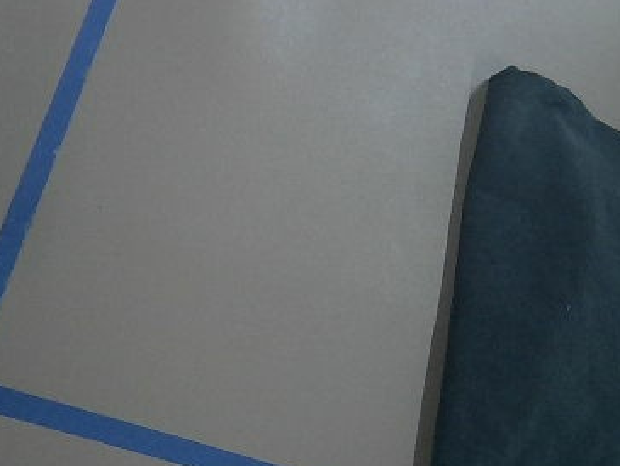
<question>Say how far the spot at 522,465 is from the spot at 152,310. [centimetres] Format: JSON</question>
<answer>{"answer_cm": 18.0}</answer>
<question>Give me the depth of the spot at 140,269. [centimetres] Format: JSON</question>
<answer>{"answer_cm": 32.2}</answer>
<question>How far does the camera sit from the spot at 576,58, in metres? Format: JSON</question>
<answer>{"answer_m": 0.451}</answer>
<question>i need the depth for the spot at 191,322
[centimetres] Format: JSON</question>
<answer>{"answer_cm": 32.5}</answer>
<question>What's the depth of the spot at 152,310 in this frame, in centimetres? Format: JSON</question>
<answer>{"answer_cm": 32.0}</answer>
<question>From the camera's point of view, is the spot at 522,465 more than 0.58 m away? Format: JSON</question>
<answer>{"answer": false}</answer>
